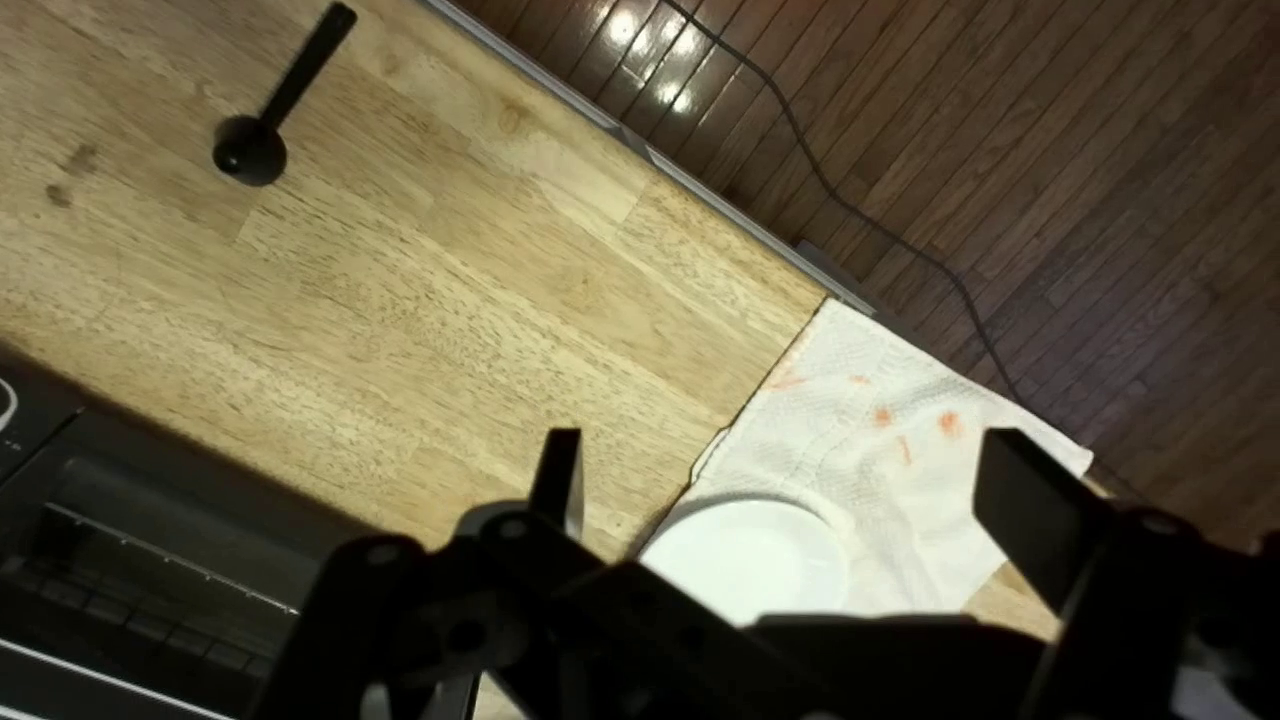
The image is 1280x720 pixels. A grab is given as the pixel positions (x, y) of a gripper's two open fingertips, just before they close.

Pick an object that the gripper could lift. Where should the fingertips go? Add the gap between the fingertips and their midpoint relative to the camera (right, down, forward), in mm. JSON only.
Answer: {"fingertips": [[181, 142], [329, 159]], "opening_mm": 76, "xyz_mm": [-213, -117, 402]}

